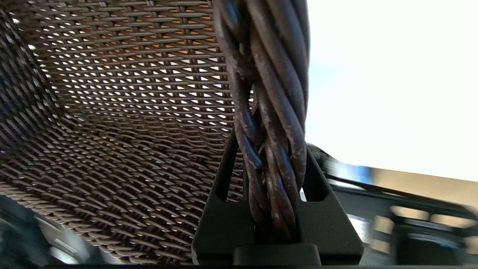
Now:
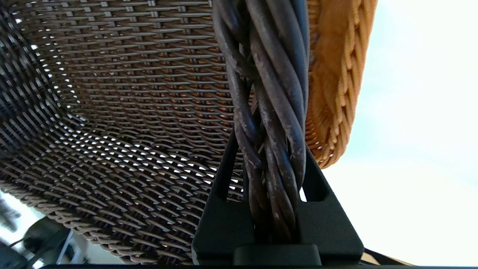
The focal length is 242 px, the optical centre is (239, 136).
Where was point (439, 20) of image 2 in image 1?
out of view
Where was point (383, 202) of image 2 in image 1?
[349, 119]
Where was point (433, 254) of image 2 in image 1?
[402, 167]
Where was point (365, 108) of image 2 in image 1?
[316, 26]
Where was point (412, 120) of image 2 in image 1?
[357, 29]
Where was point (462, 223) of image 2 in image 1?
[419, 126]
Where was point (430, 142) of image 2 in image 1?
[376, 47]
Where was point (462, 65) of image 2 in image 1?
out of view
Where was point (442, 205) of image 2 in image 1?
[399, 110]
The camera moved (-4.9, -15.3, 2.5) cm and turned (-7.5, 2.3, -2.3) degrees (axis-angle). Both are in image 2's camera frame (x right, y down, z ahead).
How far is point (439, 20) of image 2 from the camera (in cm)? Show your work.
Same point in image 1: out of view, so can't triangulate
Estimated depth ≈ 22.4 cm
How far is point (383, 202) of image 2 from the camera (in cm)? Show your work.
Same point in image 1: (349, 119)
Lens distortion: small
Without the rotation = (349, 119) rotated by (7.5, -2.3, 2.3) degrees = (340, 92)
Parallax in y = 92 - 202 = -110 px
Pixels from centre = 92 - 136 = -44 px
Depth = (focal length · move down - pixels from centre · move ahead) / parallax = (242 · (-15.3) - (-44) · 2.5) / (-110) = (-3702.6 - (-110)) / (-110) = -3592.6 / (-110) = 32.7 cm
